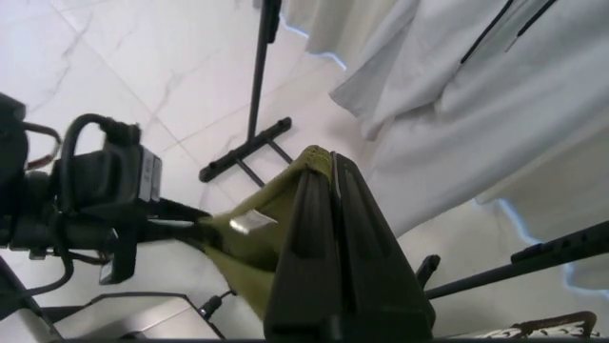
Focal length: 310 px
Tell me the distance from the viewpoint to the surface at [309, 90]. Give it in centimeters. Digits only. 129.3
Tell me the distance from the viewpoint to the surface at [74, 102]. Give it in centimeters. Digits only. 103.4
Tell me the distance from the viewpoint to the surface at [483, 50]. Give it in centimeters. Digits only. 38.4
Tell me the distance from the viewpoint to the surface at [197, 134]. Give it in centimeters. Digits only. 108.2
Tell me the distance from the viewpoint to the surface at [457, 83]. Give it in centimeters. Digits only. 43.6
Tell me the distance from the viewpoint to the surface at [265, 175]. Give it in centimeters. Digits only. 105.2
